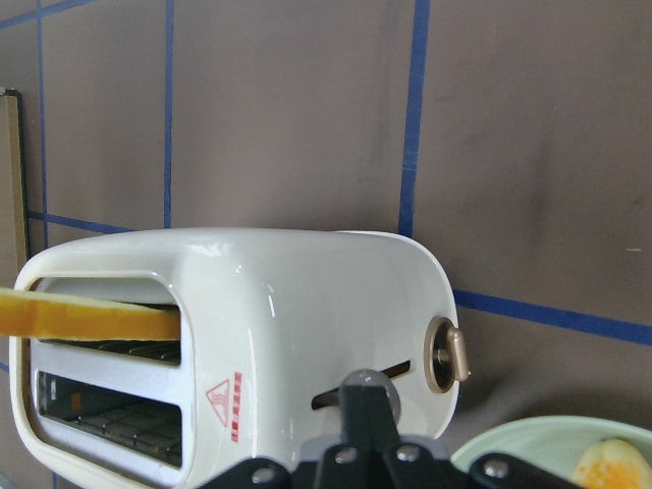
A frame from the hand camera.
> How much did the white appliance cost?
I can't tell its price from the photo.
> Tell me the distance from the viewpoint to the point at pixel (366,382).
17 centimeters
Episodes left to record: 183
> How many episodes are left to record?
183 episodes
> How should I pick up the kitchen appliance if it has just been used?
Let it cool first
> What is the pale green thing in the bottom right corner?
A plate or shallow bowl
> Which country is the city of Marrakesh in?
Marrakesh is in Morocco.
